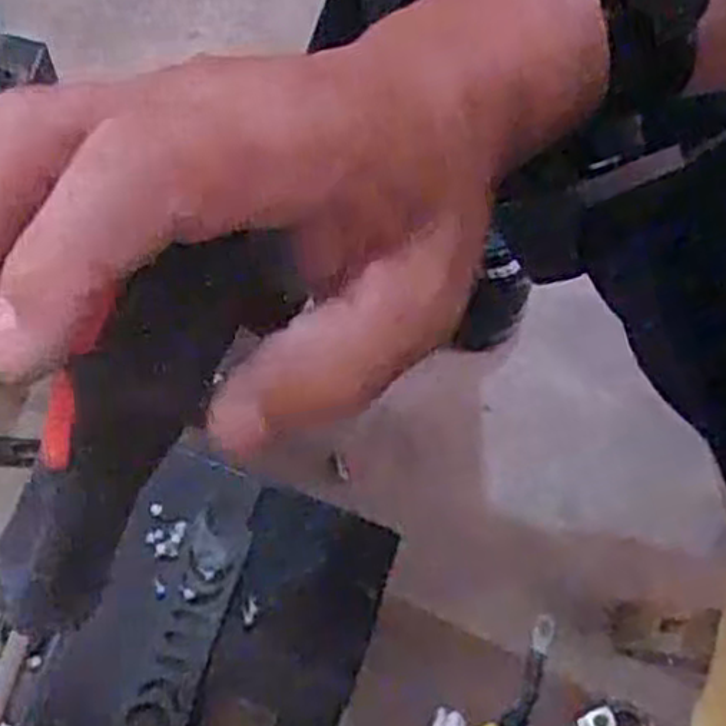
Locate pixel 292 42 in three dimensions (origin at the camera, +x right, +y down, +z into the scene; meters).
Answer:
(-0.067, -0.305, 0.920)

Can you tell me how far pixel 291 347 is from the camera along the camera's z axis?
0.719ft

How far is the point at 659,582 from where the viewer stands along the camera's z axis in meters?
0.791

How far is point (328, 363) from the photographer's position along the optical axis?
222 millimetres

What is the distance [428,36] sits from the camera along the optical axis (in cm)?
26.8

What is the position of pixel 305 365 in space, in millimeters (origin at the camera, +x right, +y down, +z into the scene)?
(-13, 0, 220)

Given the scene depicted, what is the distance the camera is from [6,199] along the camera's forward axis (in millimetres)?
188

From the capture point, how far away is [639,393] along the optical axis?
31.71 inches

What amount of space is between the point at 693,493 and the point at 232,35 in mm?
548

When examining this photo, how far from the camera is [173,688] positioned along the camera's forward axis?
49.0 centimetres

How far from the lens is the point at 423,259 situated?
22.7cm

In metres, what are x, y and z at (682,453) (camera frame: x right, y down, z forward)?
(0.241, 0.064, 0.803)

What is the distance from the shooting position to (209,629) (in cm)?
49.8
